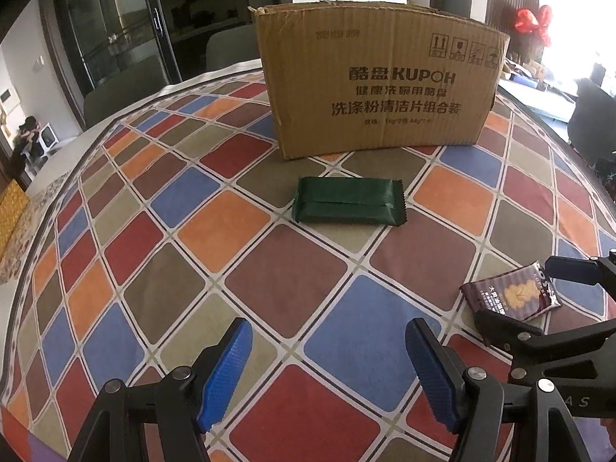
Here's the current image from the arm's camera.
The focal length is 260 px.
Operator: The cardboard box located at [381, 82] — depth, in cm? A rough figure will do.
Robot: I'd say 19 cm.
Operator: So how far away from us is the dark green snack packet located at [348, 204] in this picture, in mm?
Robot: Roughly 201 mm from the viewpoint.
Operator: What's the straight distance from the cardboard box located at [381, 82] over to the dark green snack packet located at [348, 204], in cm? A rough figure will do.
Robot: Somewhere around 11 cm.
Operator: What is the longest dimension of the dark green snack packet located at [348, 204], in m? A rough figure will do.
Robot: around 0.09 m
